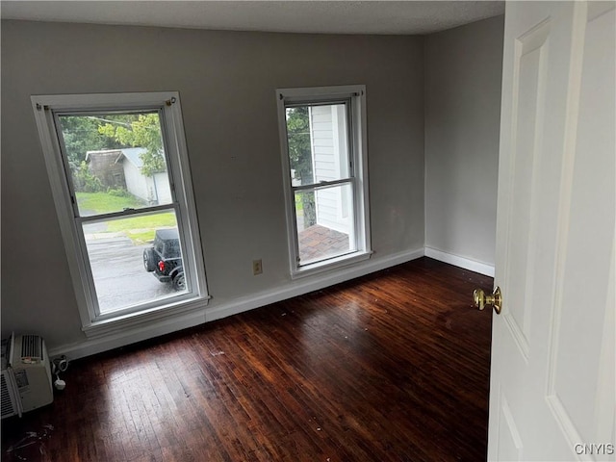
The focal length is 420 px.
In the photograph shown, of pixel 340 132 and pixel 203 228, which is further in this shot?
pixel 340 132

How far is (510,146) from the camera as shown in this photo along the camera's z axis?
1.03 meters

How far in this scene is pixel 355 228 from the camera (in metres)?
3.95

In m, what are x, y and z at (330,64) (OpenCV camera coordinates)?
(0.18, -1.35, 3.41)

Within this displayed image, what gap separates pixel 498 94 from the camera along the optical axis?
3.37 meters

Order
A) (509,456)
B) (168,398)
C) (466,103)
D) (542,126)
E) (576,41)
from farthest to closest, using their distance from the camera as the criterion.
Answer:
(466,103), (168,398), (509,456), (542,126), (576,41)

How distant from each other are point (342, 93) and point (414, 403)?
95.7 inches

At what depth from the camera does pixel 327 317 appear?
328 cm

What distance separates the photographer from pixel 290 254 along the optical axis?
3553mm

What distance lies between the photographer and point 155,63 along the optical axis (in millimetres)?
2754

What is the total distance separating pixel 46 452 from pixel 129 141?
1.85 meters

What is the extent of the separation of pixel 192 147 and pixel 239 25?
2.85ft

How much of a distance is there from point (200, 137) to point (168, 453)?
198cm

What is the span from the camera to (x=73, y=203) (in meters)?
2.71

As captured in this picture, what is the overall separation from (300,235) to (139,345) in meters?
1.53

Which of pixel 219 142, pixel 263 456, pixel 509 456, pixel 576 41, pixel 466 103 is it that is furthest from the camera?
pixel 466 103

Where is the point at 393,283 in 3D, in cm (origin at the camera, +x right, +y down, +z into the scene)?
(77, 48, 383)

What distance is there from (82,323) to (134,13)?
1.97 metres

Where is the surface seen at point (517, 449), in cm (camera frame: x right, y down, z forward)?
(49, 51, 99)

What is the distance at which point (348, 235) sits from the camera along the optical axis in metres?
3.97

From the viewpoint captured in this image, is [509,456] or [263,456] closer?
[509,456]

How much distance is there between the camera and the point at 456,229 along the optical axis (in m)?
4.04
